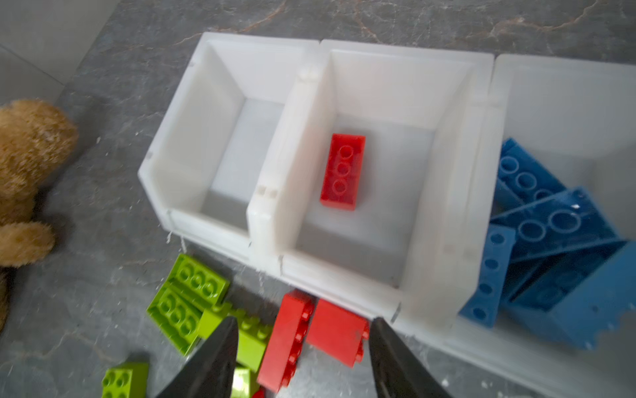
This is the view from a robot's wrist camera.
Query: How far away does the surface at x=327, y=322 sit from the point where this was shot? No need to be exact. Write numbers in words.
Result: Seven inches
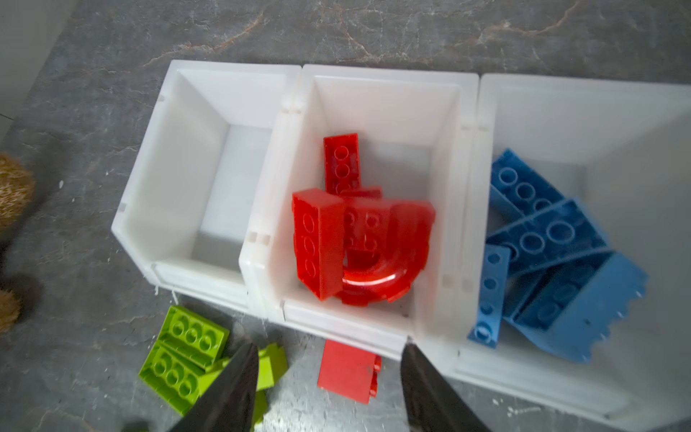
Query: How far away does the surface at x=78, y=286 sit from the point where this was shot? No need to be exact. Write numbers in words.
Result: Eleven inches
